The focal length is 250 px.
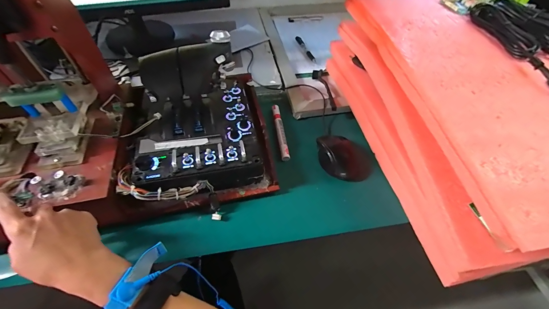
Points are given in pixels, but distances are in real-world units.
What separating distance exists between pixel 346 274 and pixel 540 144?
0.821 metres

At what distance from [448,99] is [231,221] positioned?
1.136 feet

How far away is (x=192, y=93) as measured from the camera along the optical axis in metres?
0.420

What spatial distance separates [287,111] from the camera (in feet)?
1.753

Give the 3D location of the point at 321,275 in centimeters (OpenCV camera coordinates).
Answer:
(18.7, 47.5, 98.4)

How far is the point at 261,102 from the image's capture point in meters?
0.527

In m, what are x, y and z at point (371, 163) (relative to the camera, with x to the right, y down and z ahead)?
(0.173, 0.016, 0.446)

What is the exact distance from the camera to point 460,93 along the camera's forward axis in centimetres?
33.4

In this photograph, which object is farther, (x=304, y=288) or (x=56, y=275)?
(x=304, y=288)

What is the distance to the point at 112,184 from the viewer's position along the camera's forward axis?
32.8 centimetres

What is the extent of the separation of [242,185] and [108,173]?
0.608 ft

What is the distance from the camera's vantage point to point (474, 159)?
277mm

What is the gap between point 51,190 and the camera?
0.315 metres

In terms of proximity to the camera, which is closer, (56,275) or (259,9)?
(56,275)

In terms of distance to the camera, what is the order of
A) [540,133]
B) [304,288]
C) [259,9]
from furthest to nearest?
[304,288] → [259,9] → [540,133]

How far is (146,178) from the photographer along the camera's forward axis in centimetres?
33.9

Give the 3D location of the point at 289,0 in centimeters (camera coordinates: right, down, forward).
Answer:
(5.1, -51.9, 84.5)

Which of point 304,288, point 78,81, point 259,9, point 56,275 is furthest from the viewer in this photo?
point 304,288

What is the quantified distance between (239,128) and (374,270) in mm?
833

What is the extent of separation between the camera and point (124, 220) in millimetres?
366

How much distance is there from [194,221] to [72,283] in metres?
0.158

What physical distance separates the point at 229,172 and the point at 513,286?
1.254m
